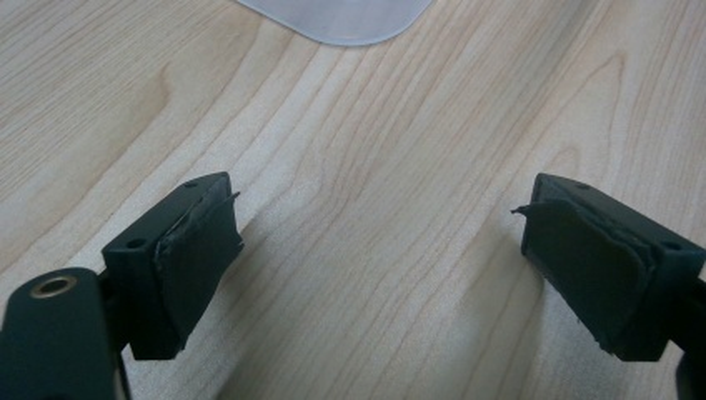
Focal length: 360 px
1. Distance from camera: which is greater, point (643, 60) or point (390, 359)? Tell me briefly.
Probably point (643, 60).
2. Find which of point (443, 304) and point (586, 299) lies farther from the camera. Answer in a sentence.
The farther one is point (443, 304).
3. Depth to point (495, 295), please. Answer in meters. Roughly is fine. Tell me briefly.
0.10 m from the camera.
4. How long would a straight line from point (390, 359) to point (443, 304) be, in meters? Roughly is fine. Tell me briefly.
Straight line: 0.02 m.
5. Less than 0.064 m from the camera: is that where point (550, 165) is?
No
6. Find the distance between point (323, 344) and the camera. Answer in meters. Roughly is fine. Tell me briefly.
Approximately 0.09 m.
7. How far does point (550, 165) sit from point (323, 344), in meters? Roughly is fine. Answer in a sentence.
I'd say 0.09 m.
